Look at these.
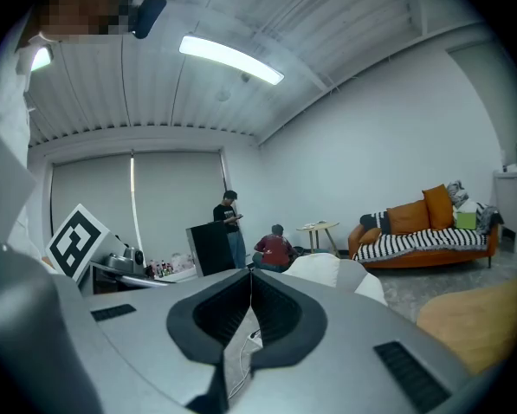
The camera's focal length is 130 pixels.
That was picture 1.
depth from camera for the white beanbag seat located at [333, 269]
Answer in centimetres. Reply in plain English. The camera sees the white beanbag seat located at [333, 269] at a depth of 102 cm.
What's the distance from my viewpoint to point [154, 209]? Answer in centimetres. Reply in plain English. The range from the camera to point [154, 209] is 186 cm.
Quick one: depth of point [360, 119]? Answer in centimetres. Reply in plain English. In camera coordinates, point [360, 119] has a depth of 147 cm.
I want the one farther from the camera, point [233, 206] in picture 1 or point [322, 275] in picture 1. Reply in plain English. Between point [322, 275] in picture 1 and point [233, 206] in picture 1, the one that lies farther from the camera is point [233, 206] in picture 1.
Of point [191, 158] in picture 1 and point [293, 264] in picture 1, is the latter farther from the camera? nope
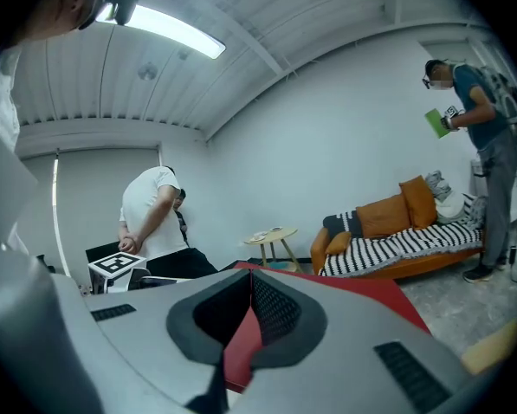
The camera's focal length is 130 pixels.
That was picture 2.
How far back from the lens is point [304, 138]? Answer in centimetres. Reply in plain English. From where the picture was taken, point [304, 138] is about 158 cm away.
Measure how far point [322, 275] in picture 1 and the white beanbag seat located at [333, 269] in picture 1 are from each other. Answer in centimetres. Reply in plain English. The estimated distance from the white beanbag seat located at [333, 269] in picture 1 to point [322, 275] in picture 1 is 11 cm.
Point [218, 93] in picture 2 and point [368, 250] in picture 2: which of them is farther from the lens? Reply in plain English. Ranking point [218, 93] in picture 2 and point [368, 250] in picture 2 by depth, the farther comes out as point [218, 93] in picture 2.
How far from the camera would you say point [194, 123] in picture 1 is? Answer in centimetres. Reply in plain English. The distance from the camera to point [194, 123] in picture 1 comes out to 207 cm.
